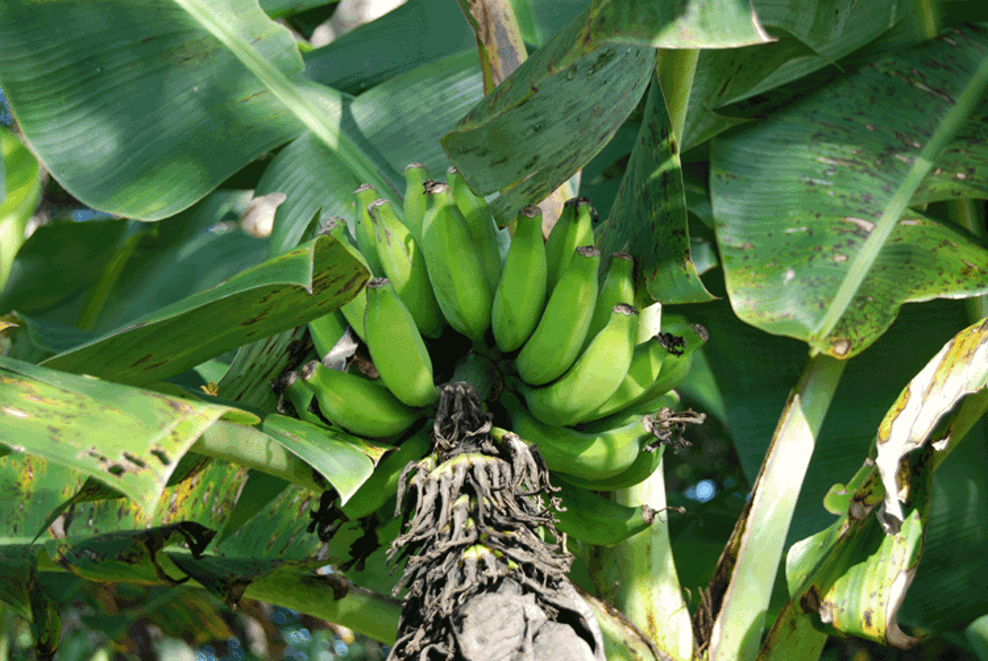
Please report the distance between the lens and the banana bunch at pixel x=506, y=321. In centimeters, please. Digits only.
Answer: 89.6
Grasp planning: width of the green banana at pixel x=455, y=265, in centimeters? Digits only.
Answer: 4.3
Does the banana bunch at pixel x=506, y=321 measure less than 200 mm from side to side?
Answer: nope
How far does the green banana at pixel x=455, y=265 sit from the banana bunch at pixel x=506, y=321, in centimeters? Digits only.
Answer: 6.1
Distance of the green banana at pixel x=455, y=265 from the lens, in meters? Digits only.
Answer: 0.894
